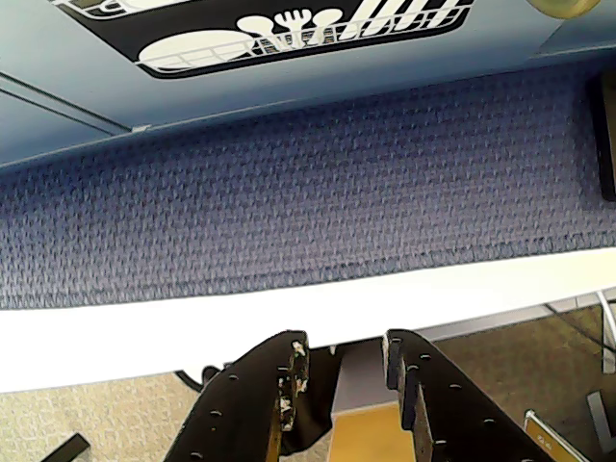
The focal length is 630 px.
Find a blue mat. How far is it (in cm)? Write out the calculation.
Location: (289, 192)
Edge pixels: (289, 112), (311, 282)
Apparent size = √((311 − 289)² + (282 − 112)²) = 171 px
Physical size ≈ 9.0 cm
Distance from the camera = focal length × physical size ÷ apparent size = 630 × 9.0 ÷ 171 = 33.2 cm
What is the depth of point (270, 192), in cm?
33.0
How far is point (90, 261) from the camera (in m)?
0.339
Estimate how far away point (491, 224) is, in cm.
32.8
